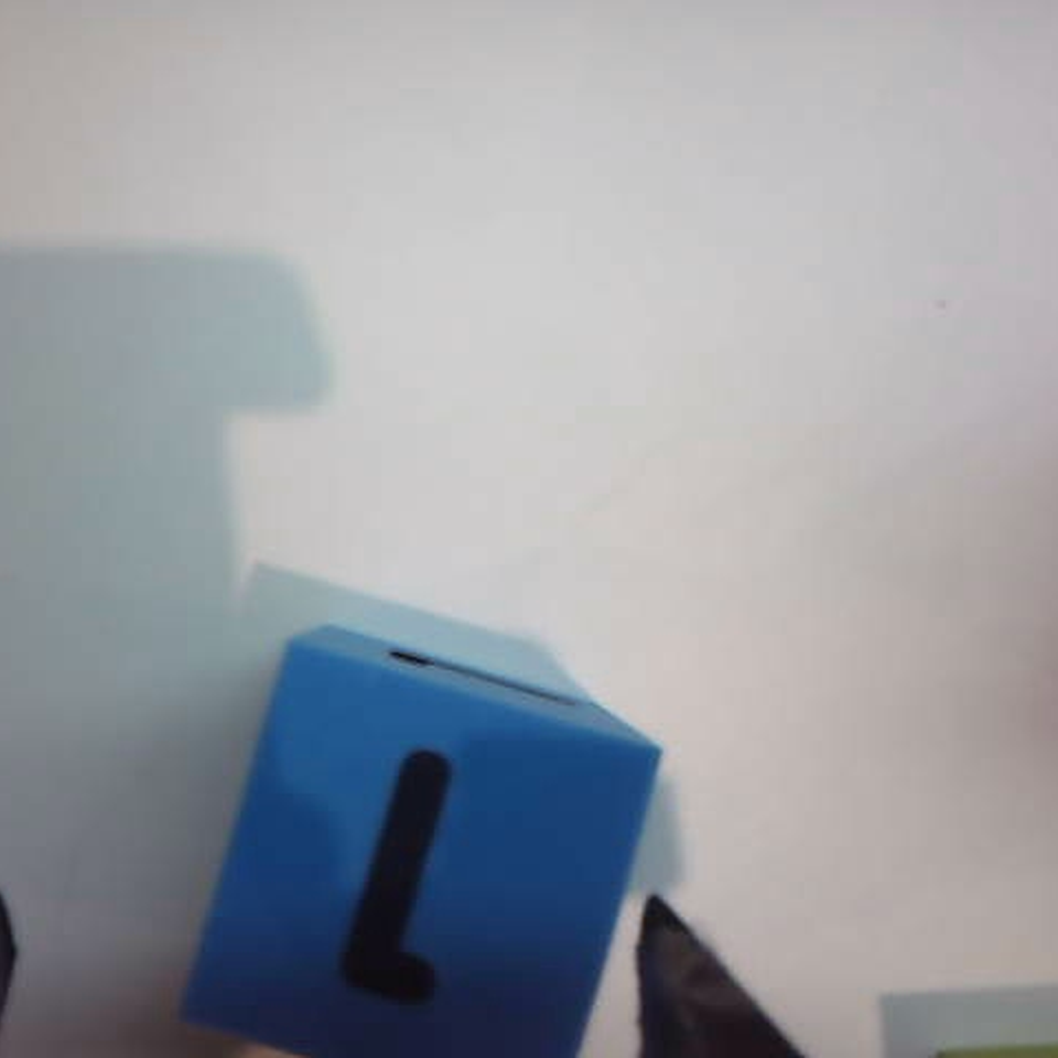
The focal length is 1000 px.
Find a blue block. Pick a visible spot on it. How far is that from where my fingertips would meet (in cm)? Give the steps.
Where the fingertips would meet: at (320, 932), depth ≈ 9.5 cm
Blue block: at (426, 871), depth ≈ 12.7 cm
Forward = object depth - fingertip depth = 12.7 - 9.5 = 3.2 cm
Right of the fingertips ≈ 1.0 cm
Down from the fingertips ≈ 0.5 cm
Straight-line distance = √(forward² + right² + down²) = √(3.2² + 1.0² + 0.5²) = 3.4 cm
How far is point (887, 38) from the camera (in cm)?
18.4
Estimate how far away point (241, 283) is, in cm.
18.4
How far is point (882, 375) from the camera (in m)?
0.181
